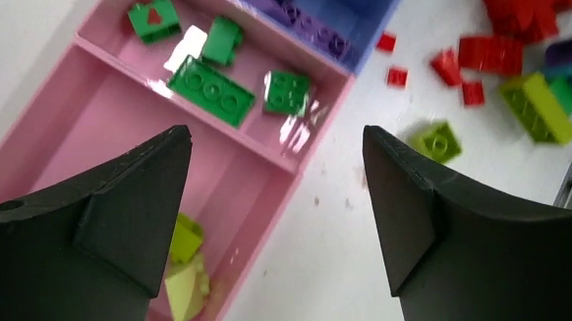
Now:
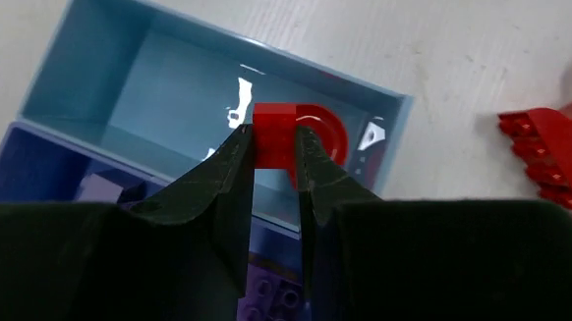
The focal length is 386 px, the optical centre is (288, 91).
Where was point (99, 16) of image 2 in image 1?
out of view
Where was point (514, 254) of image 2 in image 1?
on the gripper
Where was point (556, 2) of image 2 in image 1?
out of view
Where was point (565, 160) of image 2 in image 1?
out of view
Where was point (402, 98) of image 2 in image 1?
out of view
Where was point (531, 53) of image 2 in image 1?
out of view
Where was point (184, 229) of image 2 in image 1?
on the gripper
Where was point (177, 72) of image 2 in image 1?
out of view
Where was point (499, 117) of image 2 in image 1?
out of view
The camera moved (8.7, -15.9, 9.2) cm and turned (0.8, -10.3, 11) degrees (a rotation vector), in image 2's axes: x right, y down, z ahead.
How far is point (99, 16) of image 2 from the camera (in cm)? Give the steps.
Match in image 1: out of view, so can't triangulate
Estimated depth ≈ 20.2 cm
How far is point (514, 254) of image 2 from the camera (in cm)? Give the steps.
Match in image 1: it moves with the camera, so can't triangulate
Estimated depth ≈ 3.0 cm
